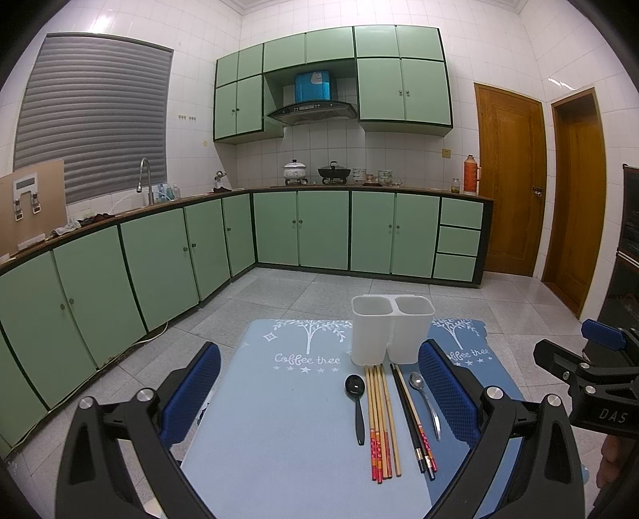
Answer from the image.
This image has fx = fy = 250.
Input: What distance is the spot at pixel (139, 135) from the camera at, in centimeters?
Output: About 136.3 cm from the camera.
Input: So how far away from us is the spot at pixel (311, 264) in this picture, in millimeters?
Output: 2261 mm, roughly.
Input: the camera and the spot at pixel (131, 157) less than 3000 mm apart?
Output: Yep.
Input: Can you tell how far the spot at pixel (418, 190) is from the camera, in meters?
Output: Looks like 1.731 m.
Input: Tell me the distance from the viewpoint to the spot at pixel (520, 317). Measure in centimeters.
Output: Estimated at 136.8 cm.
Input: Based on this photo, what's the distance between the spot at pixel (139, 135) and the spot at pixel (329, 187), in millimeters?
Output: My estimate is 1711 mm.
